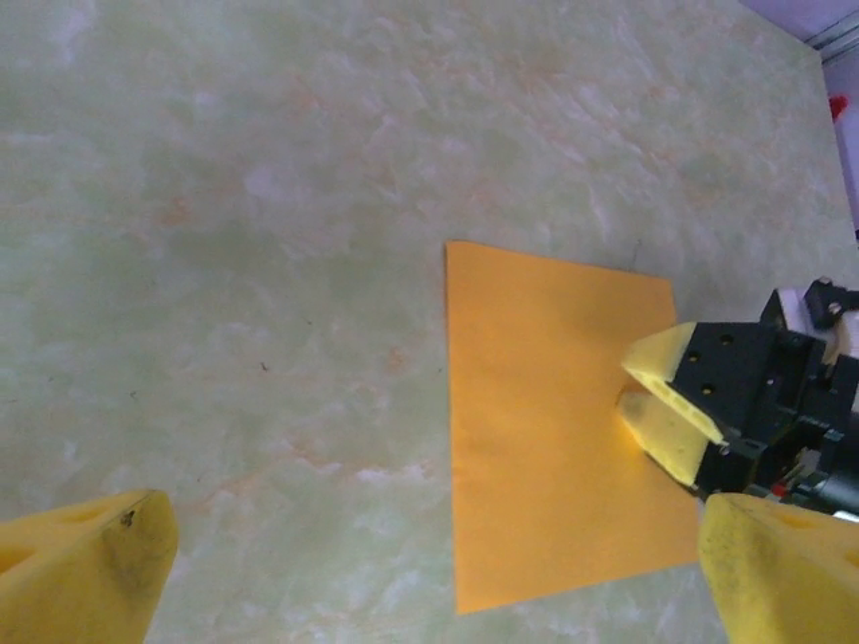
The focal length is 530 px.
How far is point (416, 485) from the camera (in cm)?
26.4
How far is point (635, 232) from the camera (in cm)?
38.6
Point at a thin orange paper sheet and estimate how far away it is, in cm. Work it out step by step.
Position in the image: (565, 509)
Edges: (566, 264), (576, 587)
Apparent size = √((576 − 566)² + (587 − 264)²) = 323 px
Real size ≈ 19.5 cm
Distance from the camera = focal length × real size / apparent size = 530 × 19.5 / 323 = 32.0 cm
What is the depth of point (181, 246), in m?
0.231
